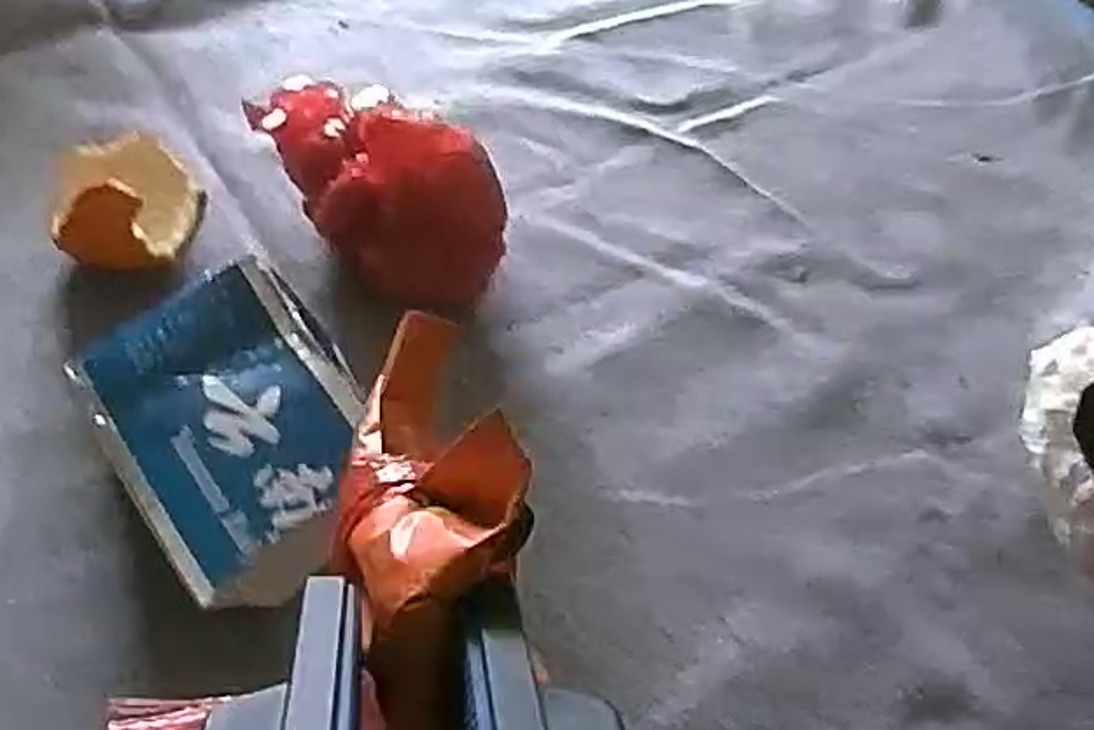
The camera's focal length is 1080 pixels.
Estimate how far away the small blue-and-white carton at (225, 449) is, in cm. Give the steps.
Actual size ≈ 5.6 cm
Edges: (134, 504), (348, 377)
Apparent size = sqrt((348 - 134)^2 + (504 - 377)^2) = 249 px
Depth = focal length * actual size / apparent size = 1080 * 5.6 / 249 = 24.3 cm
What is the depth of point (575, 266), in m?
0.322
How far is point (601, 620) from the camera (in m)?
0.243
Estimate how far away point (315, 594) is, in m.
0.113
